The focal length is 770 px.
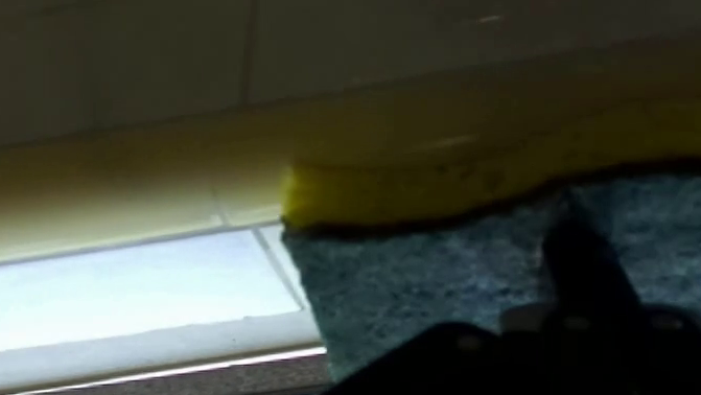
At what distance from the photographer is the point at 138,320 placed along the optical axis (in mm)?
219

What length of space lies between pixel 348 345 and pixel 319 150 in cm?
4.7

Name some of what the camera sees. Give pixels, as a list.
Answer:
- window seal (92,302)

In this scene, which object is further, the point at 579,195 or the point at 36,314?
the point at 36,314

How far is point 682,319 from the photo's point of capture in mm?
123

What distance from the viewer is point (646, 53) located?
0.526ft

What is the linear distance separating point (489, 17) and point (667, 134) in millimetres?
51

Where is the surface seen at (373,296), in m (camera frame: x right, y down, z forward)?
(0.005, 0.022, 0.173)

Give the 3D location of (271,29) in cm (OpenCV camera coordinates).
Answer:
(-1.9, -4.1, 19.3)

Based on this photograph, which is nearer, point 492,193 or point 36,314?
point 492,193

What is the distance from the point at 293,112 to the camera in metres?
0.175

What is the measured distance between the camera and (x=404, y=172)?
6.62 inches

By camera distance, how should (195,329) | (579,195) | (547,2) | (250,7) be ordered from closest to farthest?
1. (579,195)
2. (547,2)
3. (250,7)
4. (195,329)

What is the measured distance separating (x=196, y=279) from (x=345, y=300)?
0.047 meters

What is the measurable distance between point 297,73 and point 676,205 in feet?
0.295

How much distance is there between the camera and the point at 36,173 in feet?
0.607

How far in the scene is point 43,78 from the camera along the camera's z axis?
0.202 meters

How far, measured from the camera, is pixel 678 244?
15.9 cm
